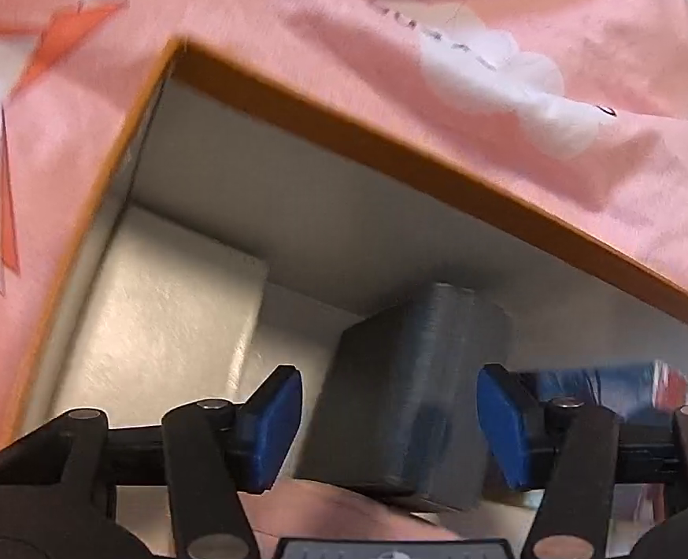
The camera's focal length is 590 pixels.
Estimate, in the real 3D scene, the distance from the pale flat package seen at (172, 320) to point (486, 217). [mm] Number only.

110

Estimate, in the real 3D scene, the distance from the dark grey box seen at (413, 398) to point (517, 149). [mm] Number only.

192

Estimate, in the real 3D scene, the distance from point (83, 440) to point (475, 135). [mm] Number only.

275

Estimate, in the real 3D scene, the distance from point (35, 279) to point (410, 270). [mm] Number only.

138

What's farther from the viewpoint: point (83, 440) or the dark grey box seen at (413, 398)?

dark grey box seen at (413, 398)

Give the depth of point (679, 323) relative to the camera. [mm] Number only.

220

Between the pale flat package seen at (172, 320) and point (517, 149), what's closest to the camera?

pale flat package seen at (172, 320)

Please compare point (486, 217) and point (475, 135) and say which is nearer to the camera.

point (486, 217)

